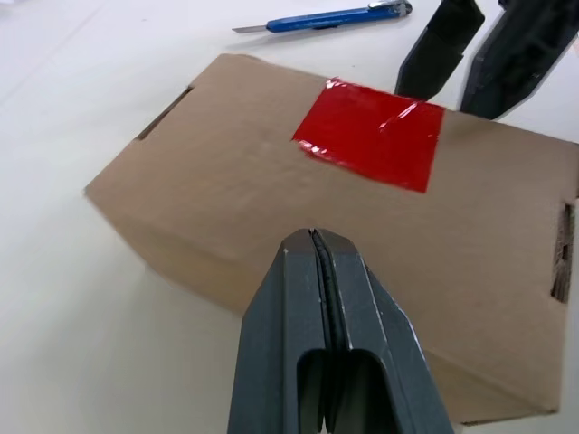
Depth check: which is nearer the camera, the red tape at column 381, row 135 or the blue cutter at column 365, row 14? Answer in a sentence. Between the red tape at column 381, row 135 and the blue cutter at column 365, row 14, the lens is nearest to the red tape.
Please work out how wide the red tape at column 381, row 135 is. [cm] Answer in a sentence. The red tape at column 381, row 135 has a width of 4.5 centimeters.
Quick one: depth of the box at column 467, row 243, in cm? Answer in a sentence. Relative to the camera, the box at column 467, row 243 sits at a depth of 9.8 centimeters.
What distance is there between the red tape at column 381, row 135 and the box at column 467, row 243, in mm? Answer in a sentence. Measured in 3D, the distance from the red tape at column 381, row 135 to the box at column 467, row 243 is 45 millimeters.
